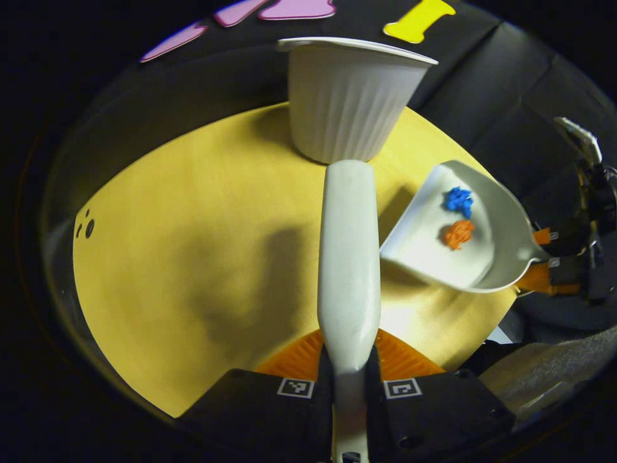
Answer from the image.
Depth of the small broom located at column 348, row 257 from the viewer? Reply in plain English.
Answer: From where the picture was taken, the small broom located at column 348, row 257 is about 103 millimeters away.
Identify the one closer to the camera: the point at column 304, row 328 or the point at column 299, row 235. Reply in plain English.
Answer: Between the point at column 299, row 235 and the point at column 304, row 328, the nearer to the camera turns out to be the point at column 304, row 328.
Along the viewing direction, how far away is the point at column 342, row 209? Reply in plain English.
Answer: The distance from the camera to the point at column 342, row 209 comes out to 114 millimeters.
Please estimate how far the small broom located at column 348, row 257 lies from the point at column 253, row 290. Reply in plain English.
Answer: In the real scene, the small broom located at column 348, row 257 and the point at column 253, row 290 are separated by 151 millimeters, point to point.
